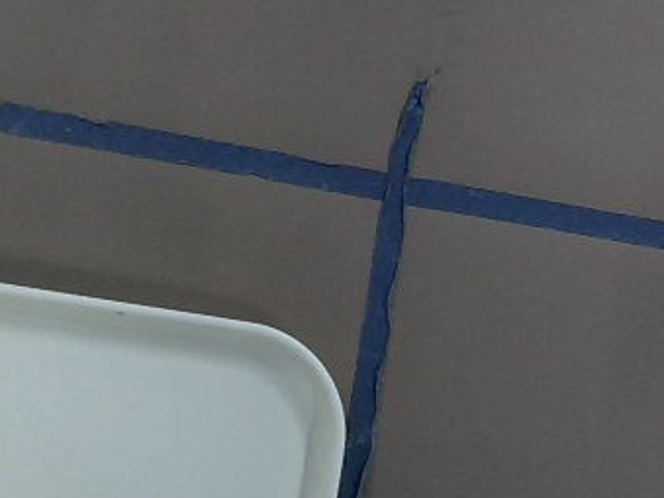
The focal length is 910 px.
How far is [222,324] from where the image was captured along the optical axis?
28.9cm

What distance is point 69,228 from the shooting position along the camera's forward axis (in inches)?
11.70

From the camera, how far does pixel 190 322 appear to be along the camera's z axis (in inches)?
11.38

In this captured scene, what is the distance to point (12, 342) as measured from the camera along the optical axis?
0.952 feet

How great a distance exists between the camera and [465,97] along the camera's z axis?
0.315 metres

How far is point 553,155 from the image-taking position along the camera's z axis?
31.6 centimetres

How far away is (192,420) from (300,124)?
0.103m

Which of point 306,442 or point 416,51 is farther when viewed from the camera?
point 416,51

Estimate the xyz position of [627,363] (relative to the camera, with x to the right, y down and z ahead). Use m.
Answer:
(0.102, 0.040, 0.312)

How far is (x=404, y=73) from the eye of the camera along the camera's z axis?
313 mm

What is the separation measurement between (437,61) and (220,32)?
0.247 feet

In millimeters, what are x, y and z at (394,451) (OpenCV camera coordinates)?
(21, 67, 301)

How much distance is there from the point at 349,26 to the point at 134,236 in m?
0.102

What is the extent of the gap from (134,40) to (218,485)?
14.8 centimetres

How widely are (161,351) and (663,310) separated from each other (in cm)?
17.1

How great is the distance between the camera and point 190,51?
0.307m

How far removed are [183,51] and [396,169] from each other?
8.2 cm

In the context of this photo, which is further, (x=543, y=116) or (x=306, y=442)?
(x=543, y=116)

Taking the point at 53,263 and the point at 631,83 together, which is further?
the point at 631,83

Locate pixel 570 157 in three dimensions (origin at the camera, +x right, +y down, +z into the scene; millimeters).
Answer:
(84, -32, 316)

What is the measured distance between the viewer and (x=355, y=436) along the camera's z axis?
30.0 cm
